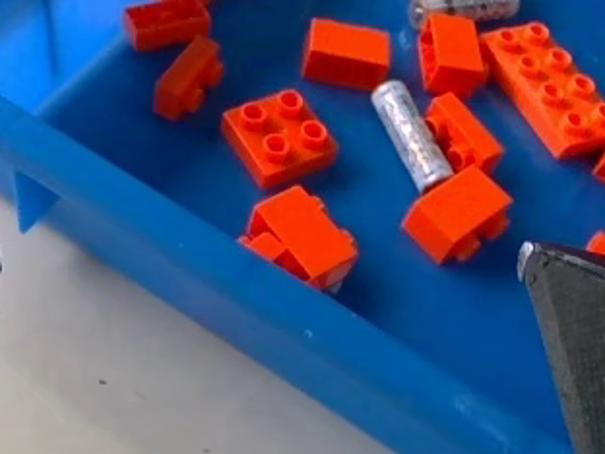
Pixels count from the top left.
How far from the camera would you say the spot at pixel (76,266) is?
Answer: Its depth is about 9 in.
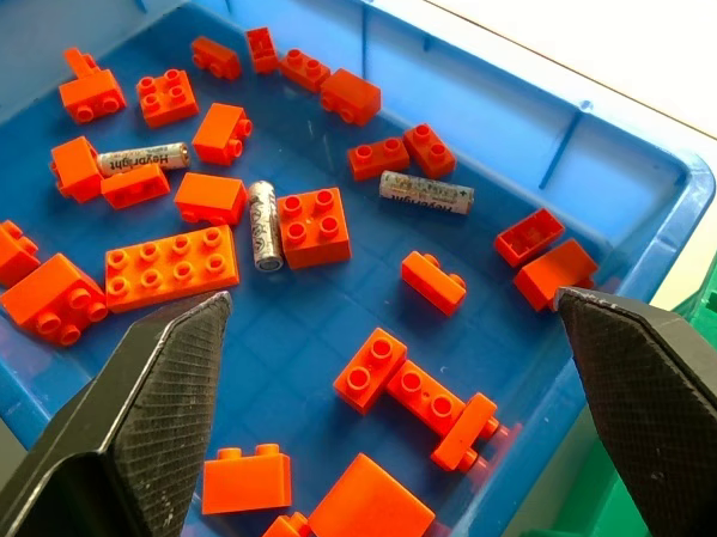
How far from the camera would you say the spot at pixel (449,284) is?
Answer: Its depth is about 8 in.
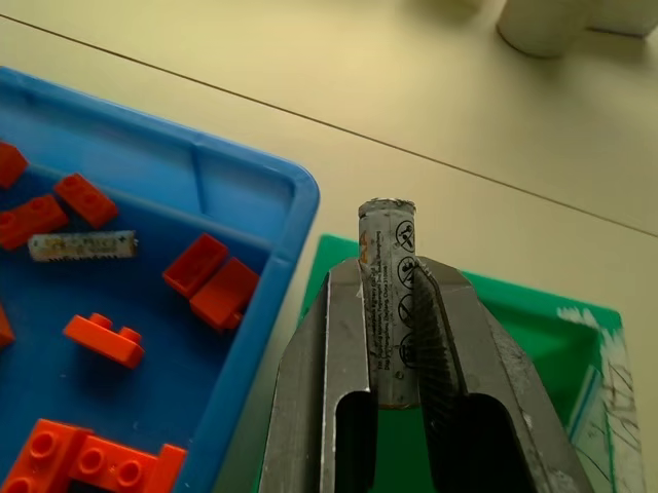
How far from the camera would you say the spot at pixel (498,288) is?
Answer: Its depth is about 6 in.
